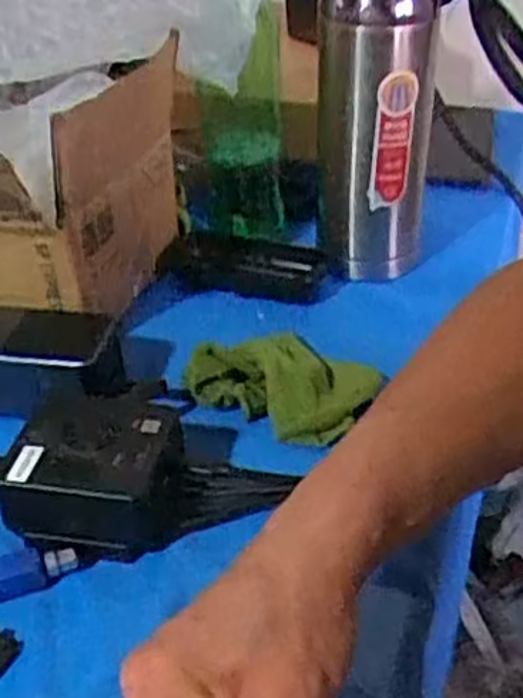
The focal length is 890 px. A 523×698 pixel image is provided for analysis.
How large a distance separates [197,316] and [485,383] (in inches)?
11.43

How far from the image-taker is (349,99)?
60.1cm

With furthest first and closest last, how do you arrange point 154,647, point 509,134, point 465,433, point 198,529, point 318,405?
point 509,134 > point 318,405 > point 198,529 > point 465,433 > point 154,647

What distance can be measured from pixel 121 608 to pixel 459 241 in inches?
15.90

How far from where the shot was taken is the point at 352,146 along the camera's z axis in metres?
0.62

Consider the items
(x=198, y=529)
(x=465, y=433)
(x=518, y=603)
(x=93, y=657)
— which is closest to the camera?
(x=465, y=433)

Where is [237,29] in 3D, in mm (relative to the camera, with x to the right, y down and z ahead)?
(-15, -203, 585)

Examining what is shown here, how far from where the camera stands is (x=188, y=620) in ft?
0.99

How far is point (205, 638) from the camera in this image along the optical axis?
295mm

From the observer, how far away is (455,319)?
15.90 inches

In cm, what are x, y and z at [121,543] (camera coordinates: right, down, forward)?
(-7.0, 9.8, 45.1)

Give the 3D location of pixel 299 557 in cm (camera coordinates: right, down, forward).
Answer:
(1.4, 7.4, 31.2)

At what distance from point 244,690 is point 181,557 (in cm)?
17.2

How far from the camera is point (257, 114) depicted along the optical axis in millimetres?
676

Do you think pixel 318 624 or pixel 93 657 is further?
pixel 93 657

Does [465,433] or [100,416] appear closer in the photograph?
[465,433]

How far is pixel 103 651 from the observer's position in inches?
16.18

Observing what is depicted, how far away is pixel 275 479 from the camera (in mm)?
477

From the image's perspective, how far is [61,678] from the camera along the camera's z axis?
0.40 m

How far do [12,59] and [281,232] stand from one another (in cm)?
23.2

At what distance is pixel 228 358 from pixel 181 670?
277mm

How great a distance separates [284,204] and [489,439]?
372mm

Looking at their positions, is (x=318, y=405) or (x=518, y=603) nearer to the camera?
(x=318, y=405)
